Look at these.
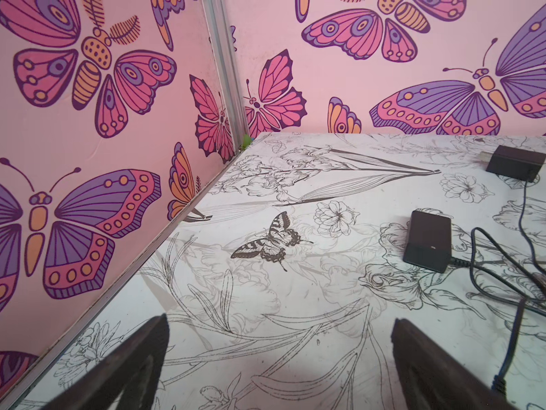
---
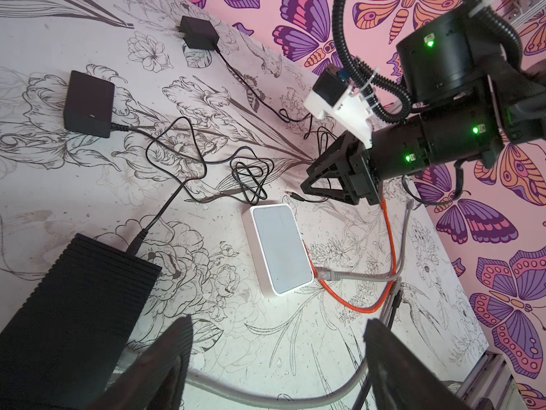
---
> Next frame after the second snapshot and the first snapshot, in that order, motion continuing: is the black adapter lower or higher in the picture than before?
lower
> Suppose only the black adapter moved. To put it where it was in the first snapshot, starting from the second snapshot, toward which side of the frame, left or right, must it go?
right
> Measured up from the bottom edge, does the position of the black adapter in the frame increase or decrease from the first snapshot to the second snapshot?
increase
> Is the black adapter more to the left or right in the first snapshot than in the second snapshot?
right
